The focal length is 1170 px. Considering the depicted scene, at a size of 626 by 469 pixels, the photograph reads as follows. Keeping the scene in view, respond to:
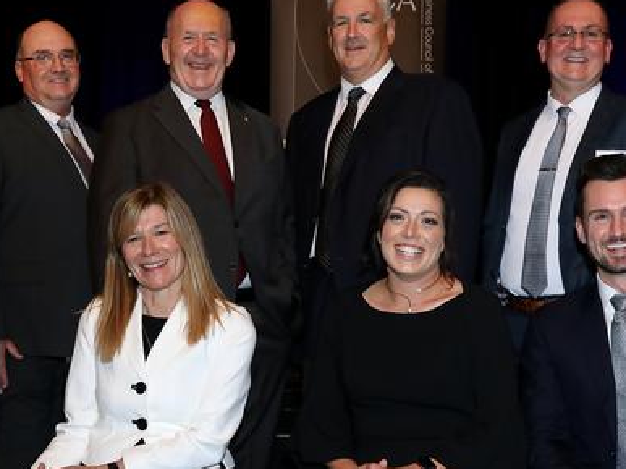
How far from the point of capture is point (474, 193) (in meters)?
3.69

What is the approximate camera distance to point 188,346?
10.2 ft

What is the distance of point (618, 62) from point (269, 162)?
459 centimetres

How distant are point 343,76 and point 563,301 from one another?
1.17m

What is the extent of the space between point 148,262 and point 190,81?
2.97 feet

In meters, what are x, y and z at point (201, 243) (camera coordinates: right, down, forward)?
(-0.31, 0.02, 3.20)

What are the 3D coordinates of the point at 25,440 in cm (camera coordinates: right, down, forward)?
(-99, 71, 399)

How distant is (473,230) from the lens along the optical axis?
3.66m

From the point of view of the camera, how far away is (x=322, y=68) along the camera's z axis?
311 inches

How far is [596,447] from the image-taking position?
3038 millimetres

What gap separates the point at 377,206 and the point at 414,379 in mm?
499

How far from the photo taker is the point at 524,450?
3.10 m

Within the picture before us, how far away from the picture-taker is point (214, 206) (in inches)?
146

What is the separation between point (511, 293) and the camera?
150 inches

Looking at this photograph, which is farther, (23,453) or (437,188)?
(23,453)

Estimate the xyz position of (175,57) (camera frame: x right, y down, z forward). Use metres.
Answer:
(-0.45, -0.58, 3.85)

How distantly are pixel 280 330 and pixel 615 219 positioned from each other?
1217mm

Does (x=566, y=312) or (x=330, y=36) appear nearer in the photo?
(x=566, y=312)

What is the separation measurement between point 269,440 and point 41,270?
96cm

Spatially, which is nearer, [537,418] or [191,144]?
[537,418]

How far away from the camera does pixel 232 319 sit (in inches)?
125
